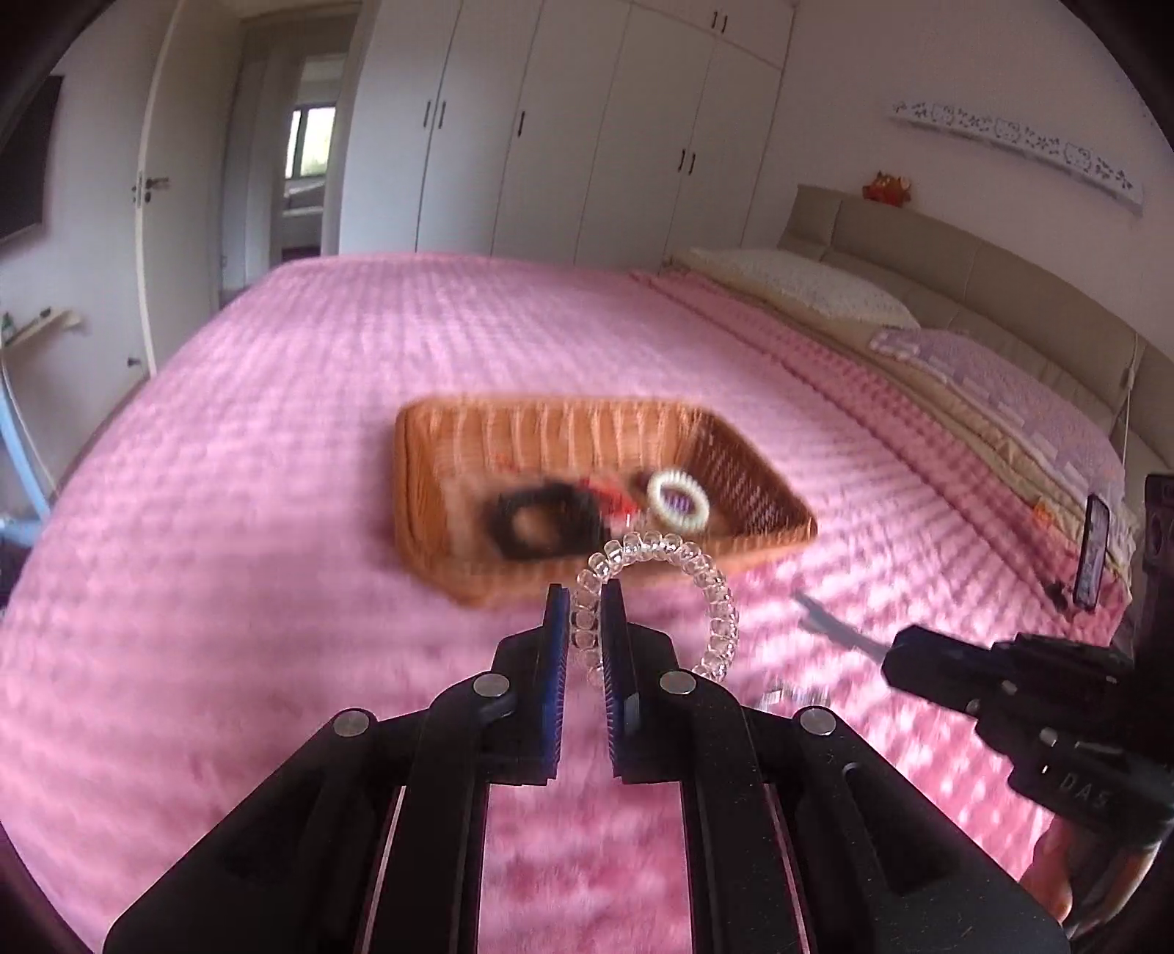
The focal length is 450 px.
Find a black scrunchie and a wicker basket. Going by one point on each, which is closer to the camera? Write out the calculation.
Black scrunchie: pixel (572, 505), depth ~ 28.8 cm
Wicker basket: pixel (462, 452), depth ~ 35.7 cm
Depths: 28.8 < 35.7
Closer: black scrunchie
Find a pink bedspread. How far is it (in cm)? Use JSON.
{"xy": [213, 591], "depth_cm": 21.0}
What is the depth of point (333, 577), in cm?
25.0
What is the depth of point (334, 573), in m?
0.253
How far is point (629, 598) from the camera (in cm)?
29.6
